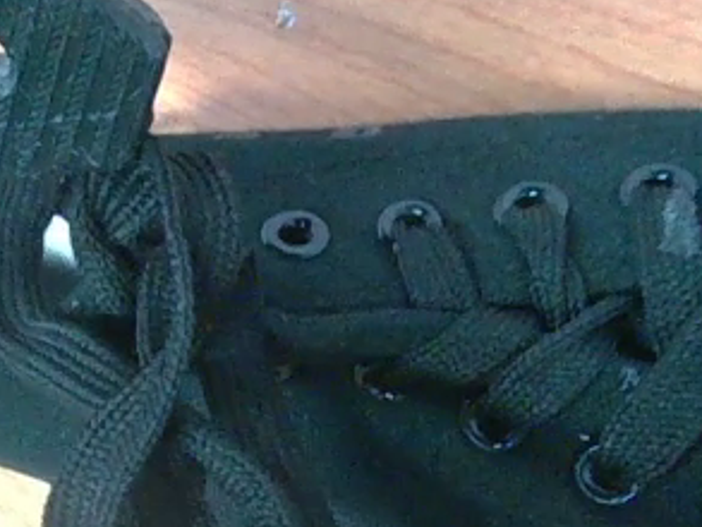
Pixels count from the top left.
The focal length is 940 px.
Identify whichever of pixel <307, 406> and pixel <240, 58> lies farther from the camera. Pixel <240, 58>
From where this photo was taken, how far away is pixel <660, 336>? 12.2 centimetres
Depth of pixel <3, 255> from the viewer? 11.0 centimetres
camera to pixel <298, 295> distance pls 13.0 centimetres
Find which of pixel <41, 348> and pixel <348, 89> lies farther from the camera. Pixel <348, 89>
Not the pixel distance, the real one: how far is pixel <348, 89> from pixel <307, 406>? 9.2 centimetres
Could you work out the distance between pixel <660, 336> and pixel <3, 255>? 8.2 centimetres
